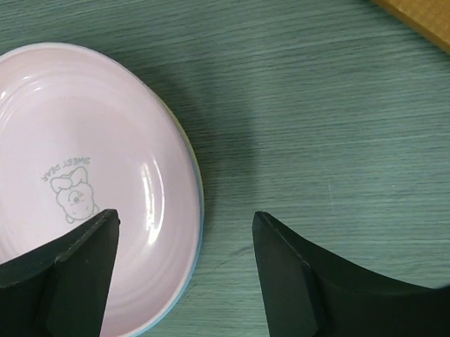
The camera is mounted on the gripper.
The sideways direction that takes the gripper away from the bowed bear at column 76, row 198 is right.
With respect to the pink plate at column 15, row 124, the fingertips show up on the right side of the frame.
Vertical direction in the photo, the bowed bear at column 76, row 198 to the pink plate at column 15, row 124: up.
